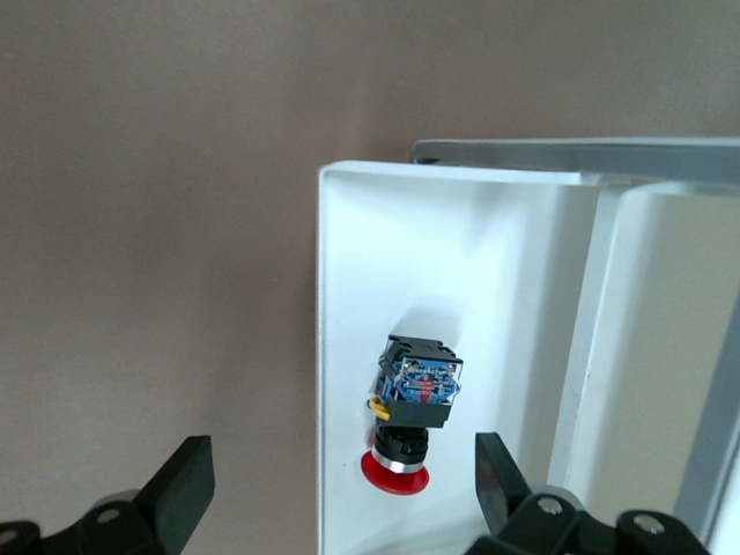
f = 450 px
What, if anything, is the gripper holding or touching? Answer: The gripper does not appear to be holding anything.
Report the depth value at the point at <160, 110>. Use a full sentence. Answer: The image puts the point at <160, 110> at a depth of 310 mm.
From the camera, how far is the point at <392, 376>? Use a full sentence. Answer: The distance from the camera to the point at <392, 376> is 228 mm.
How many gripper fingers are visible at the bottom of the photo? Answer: Two gripper fingers
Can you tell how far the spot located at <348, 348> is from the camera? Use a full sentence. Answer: The z-distance from the camera to the spot located at <348, 348> is 237 mm.
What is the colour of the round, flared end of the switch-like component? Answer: Red
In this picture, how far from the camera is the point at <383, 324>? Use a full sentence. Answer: In camera coordinates, the point at <383, 324> has a depth of 240 mm.
